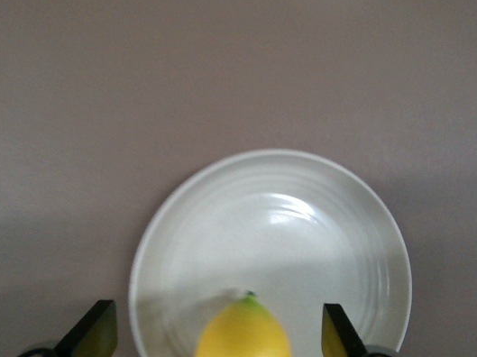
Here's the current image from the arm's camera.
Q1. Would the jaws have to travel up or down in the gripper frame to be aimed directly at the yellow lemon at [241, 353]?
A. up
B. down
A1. B

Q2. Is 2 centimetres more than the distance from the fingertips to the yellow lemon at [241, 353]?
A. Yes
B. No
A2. B

